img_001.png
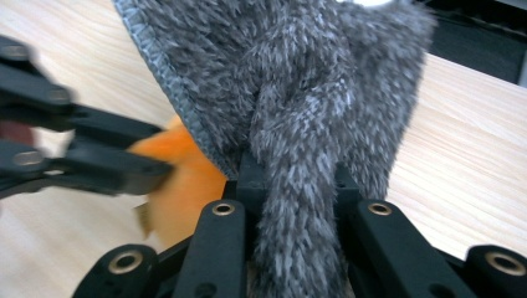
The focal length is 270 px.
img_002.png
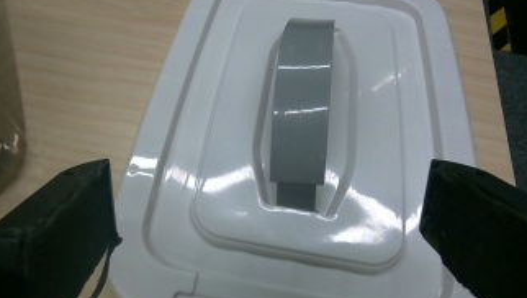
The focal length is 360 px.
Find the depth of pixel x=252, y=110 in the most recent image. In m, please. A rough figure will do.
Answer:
~0.21 m
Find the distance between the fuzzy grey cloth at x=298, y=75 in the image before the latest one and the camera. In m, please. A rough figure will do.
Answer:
~0.09 m
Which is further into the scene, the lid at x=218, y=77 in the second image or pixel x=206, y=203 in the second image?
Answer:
the lid at x=218, y=77 in the second image
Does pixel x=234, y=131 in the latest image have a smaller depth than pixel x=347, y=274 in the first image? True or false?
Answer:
false
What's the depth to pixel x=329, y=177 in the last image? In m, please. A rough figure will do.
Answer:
~0.18 m
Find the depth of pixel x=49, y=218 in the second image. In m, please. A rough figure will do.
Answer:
~0.06 m
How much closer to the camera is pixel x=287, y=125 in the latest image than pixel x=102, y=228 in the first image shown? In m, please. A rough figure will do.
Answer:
0.05 m
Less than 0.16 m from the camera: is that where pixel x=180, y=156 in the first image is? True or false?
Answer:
true
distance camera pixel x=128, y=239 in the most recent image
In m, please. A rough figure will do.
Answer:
~0.15 m
